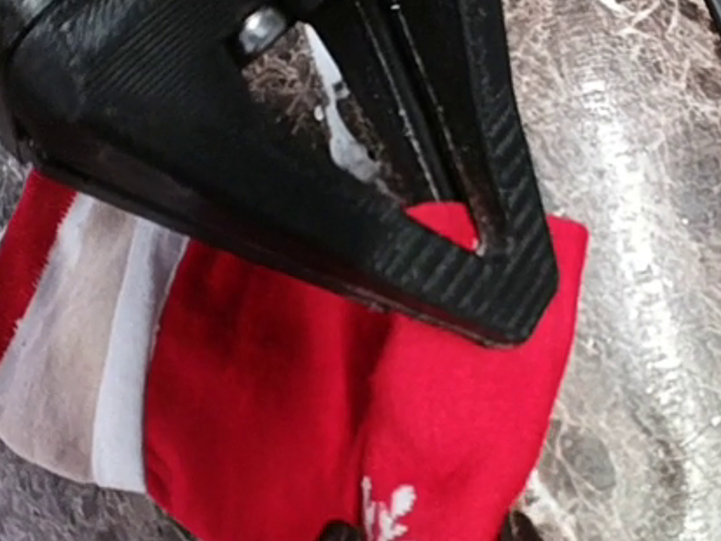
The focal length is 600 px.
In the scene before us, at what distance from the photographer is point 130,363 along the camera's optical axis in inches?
4.93

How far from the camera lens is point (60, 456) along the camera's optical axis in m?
0.128

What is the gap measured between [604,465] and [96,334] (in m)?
0.113

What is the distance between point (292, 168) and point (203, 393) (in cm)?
7.6

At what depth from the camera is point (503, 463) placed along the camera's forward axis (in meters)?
0.087

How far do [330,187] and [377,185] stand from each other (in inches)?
2.56

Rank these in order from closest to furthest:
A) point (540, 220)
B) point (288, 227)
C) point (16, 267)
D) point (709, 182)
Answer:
point (288, 227) → point (540, 220) → point (709, 182) → point (16, 267)

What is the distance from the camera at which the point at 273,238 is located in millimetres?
66

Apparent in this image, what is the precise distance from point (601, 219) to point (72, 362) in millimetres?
123

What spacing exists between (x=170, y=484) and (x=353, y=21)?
99 millimetres

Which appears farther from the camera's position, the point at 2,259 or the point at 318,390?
the point at 2,259

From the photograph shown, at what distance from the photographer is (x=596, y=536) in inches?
4.16

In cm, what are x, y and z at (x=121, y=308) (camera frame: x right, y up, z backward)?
(-5.4, -0.9, -12.9)

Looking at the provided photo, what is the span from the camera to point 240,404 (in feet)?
0.391

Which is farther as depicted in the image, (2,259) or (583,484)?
(2,259)

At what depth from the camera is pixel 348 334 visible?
11.6 centimetres

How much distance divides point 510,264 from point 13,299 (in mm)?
124

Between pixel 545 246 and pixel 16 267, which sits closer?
pixel 545 246

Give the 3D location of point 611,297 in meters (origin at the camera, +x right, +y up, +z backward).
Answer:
(0.051, -0.006, -0.115)

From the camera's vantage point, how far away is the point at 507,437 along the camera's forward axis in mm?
89

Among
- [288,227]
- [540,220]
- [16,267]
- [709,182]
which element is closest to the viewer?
[288,227]

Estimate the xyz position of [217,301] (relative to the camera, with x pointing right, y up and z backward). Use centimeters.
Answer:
(-3.0, -0.7, -12.5)

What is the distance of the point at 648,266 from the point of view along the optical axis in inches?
4.49
